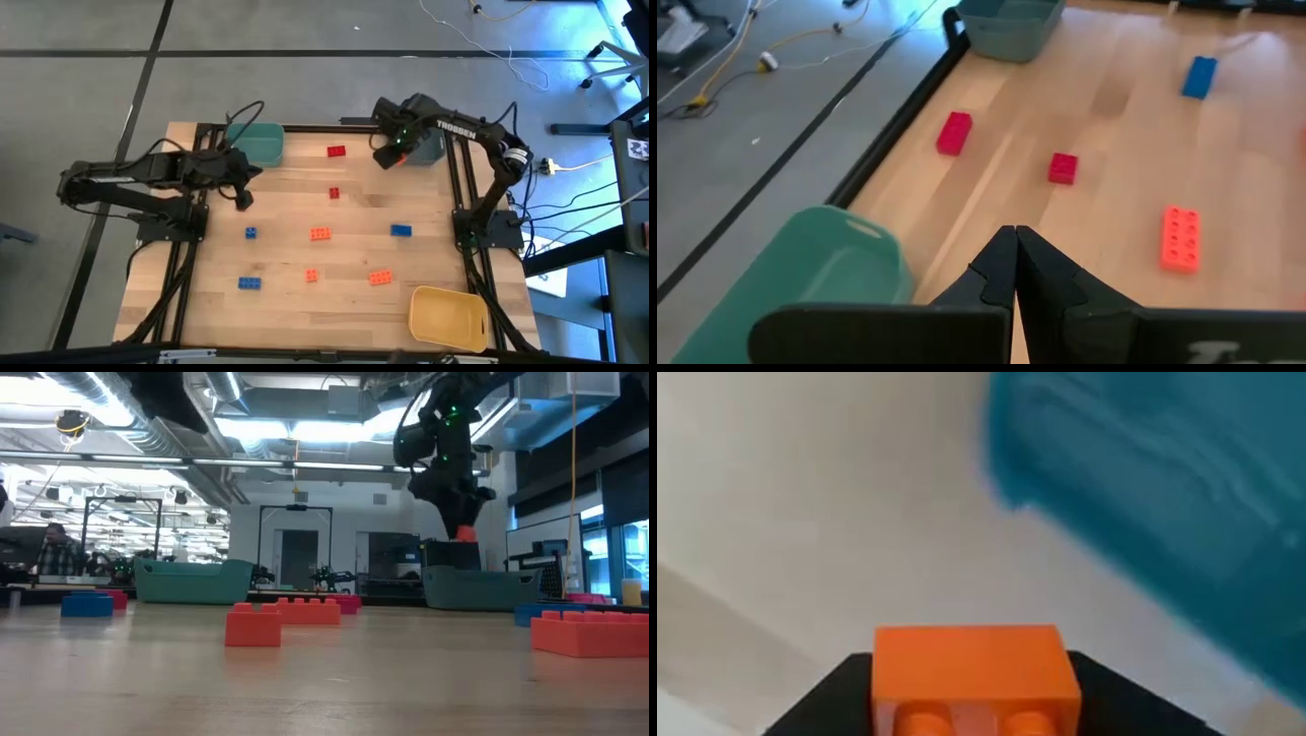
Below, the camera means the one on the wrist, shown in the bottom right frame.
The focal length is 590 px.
alignment offset from the gripper axis to the grey-blue bin near [1249, 459] = Right by 12.4 cm, up by 2.2 cm.
remaining TCP advance to the grey-blue bin near [1249, 459] = 13.2 cm.
